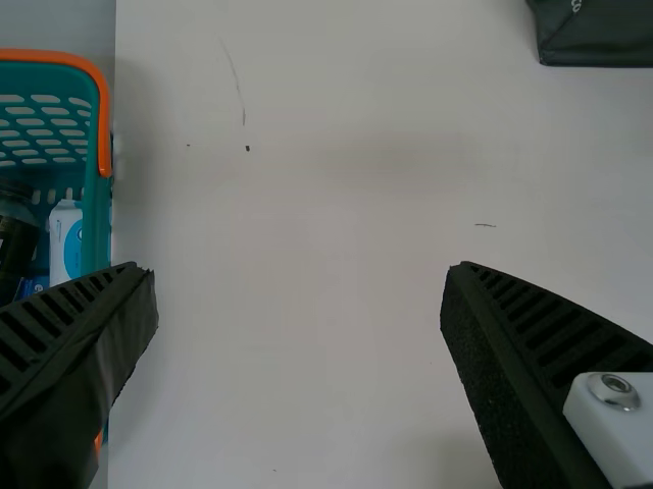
From the viewpoint of this photo, pixel (171, 17) is 42.9cm away.
Straight-line distance, pixel (279, 50) to the basket at pixel (98, 228): 26.7cm.
Between pixel (158, 16) and pixel (617, 24), the distance is 50.4cm.
